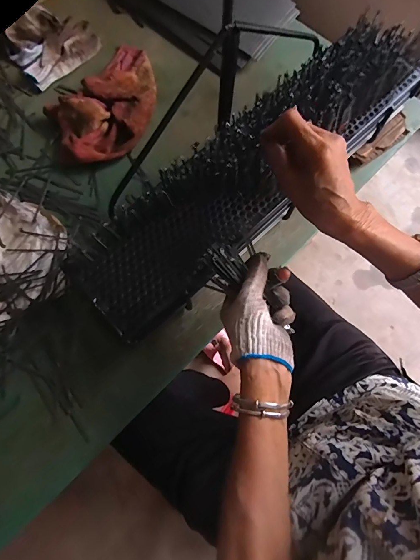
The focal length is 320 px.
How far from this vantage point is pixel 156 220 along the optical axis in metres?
0.432

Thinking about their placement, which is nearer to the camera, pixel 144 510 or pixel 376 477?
pixel 376 477

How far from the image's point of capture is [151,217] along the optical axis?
0.431m

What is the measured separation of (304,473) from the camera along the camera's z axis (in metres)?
0.374

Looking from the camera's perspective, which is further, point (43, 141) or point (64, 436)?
point (43, 141)

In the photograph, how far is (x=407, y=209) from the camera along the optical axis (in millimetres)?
1206

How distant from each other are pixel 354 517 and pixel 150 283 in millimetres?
313

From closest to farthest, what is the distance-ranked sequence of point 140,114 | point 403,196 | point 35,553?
point 140,114, point 35,553, point 403,196

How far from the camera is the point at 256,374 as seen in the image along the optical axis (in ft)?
1.016

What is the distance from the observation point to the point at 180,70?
2.093ft

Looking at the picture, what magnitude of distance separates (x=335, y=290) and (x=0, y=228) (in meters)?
0.985

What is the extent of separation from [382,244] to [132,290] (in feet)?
0.958

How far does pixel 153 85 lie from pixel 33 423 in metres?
0.607

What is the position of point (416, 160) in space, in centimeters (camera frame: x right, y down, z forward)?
(81.7, -47.3, 126.7)

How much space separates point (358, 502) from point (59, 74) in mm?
795

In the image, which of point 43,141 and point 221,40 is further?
point 43,141

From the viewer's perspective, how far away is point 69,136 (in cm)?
56.3

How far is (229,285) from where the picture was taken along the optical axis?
38.2 centimetres

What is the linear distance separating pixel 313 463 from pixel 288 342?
15.9 cm

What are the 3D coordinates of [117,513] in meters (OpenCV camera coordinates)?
(-0.256, 0.648, 0.891)

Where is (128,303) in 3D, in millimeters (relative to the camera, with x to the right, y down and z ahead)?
(-102, 29, 402)

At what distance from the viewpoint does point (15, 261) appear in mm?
508

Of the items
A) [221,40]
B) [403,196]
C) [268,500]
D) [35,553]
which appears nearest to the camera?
[268,500]
